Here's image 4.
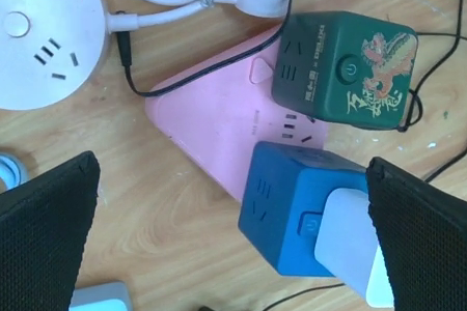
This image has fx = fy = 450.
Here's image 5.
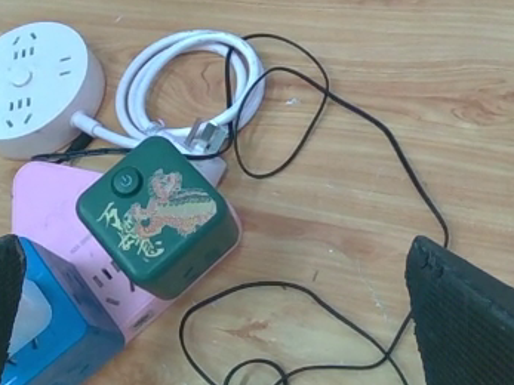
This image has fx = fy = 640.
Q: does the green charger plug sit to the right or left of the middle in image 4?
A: right
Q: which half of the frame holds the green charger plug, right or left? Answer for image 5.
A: left
